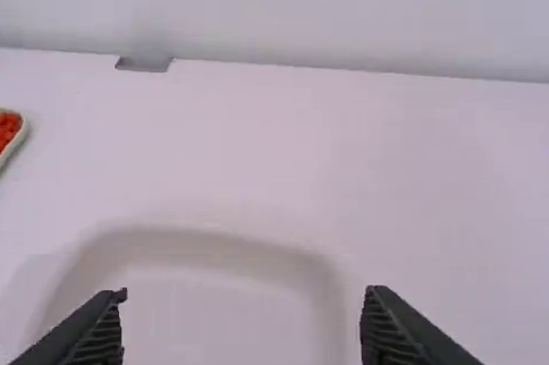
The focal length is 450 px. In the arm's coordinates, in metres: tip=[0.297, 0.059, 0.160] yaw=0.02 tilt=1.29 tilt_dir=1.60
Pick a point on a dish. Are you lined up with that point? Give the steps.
Dish: at (208, 308)
Where the gripper would land if lowered straight down: below the image
Gap right in the image ≈ -0.033 m
Gap up in the image ≈ 0.106 m
Image right, in the arm's axes = (cos(yaw), sin(yaw)) = (cos(0.02), sin(0.02)) = (1.000, 0.020)
Image up, in the arm's axes = (-sin(yaw), cos(yaw)) = (-0.020, 1.000)
Move = gap right × image right + gap up × image up = -0.033 × (1.000, 0.020) + 0.106 × (-0.020, 1.000) = (-0.035, 0.105) m
Goal = tip + move = (0.297, 0.059) + (-0.035, 0.105) = (0.262, 0.164) m
Length of the move = √((-0.035)² + 0.105²) = 0.111 m
Lined up (within 0.02 m)? 0.111 ≥ 0.02, so no
